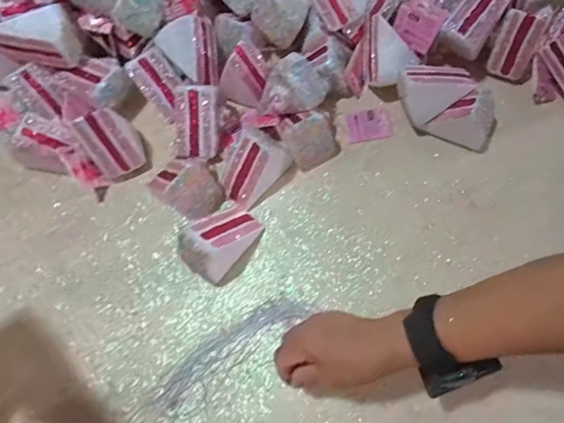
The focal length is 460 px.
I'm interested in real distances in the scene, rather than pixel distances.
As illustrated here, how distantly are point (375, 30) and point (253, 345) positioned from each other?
424 millimetres

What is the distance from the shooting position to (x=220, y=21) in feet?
2.13

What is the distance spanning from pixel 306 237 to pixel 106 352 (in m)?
0.26

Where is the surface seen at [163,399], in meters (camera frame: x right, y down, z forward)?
(-0.123, 0.201, 0.526)

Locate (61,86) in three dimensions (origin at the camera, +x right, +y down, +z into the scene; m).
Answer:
(-0.295, -0.172, 0.665)

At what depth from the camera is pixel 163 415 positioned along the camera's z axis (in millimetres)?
521

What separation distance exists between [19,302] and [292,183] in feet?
1.17

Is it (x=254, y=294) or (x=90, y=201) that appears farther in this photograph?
(x=90, y=201)

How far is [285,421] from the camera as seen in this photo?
19.67 inches

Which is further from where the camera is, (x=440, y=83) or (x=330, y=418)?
(x=440, y=83)

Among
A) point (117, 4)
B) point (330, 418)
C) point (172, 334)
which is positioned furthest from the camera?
point (117, 4)

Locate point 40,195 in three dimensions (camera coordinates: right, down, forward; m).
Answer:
(-0.317, -0.023, 0.663)

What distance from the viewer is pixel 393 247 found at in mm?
548

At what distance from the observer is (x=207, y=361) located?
1.755 feet

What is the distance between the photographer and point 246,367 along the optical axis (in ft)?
1.73

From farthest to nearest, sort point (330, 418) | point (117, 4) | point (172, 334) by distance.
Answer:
point (117, 4)
point (172, 334)
point (330, 418)

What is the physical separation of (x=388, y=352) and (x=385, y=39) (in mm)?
405

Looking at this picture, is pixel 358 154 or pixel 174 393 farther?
pixel 358 154

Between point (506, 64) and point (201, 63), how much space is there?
0.43 meters

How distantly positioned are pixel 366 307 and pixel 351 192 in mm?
149

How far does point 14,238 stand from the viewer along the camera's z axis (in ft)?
2.11

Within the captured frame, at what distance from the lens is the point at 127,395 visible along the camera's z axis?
20.92 inches

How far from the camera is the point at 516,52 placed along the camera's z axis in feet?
1.91
